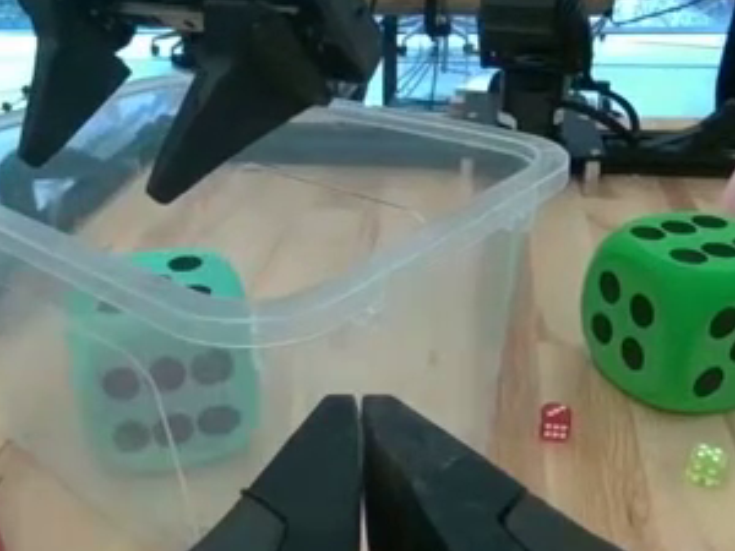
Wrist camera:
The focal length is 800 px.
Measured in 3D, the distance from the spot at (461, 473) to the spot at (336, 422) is 2 centimeters.
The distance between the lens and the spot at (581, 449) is 39 centimeters.
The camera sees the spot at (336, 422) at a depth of 9 centimeters.
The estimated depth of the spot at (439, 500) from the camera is 7 centimeters.
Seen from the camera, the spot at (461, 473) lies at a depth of 8 centimeters.
